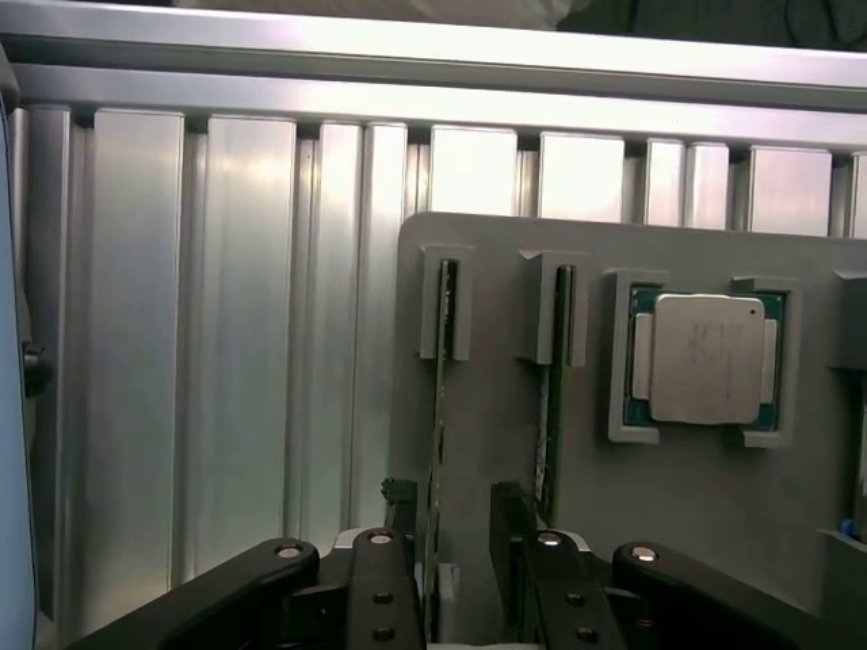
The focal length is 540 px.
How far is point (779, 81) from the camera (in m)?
0.20
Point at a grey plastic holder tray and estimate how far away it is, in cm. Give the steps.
Location: (738, 500)
Edge pixels: (392, 425), (855, 445)
Apparent size = √((855 − 392)² + (445 − 425)²) = 463 px
Physical size ≈ 17.0 cm
Depth = focal length × physical size / apparent size = 540 × 17.0 / 463 = 19.8 cm
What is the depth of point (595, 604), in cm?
8.5
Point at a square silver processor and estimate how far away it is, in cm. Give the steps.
Location: (709, 337)
Edge pixels: (704, 424), (710, 296)
Apparent size = √((710 − 704)² + (424 − 296)²) = 128 px
Physical size ≈ 4.3 cm
Depth = focal length × physical size / apparent size = 540 × 4.3 / 128 = 18.1 cm
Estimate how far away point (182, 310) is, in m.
0.19
